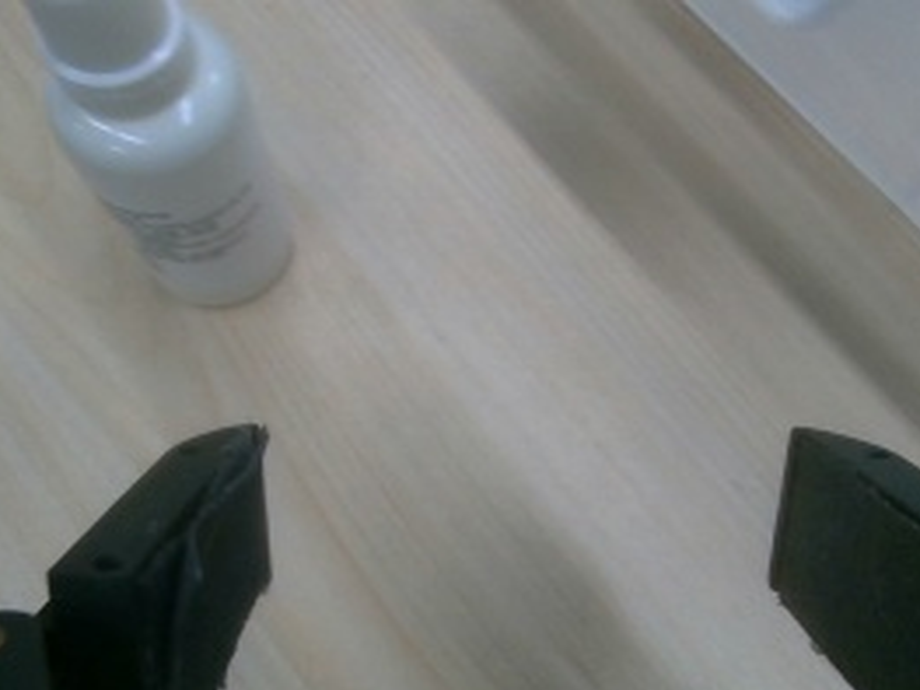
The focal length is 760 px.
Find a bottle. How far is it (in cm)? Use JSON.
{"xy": [169, 162], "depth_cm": 11.3}
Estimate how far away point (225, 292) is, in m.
0.15
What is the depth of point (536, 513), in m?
0.15
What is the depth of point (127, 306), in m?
0.16
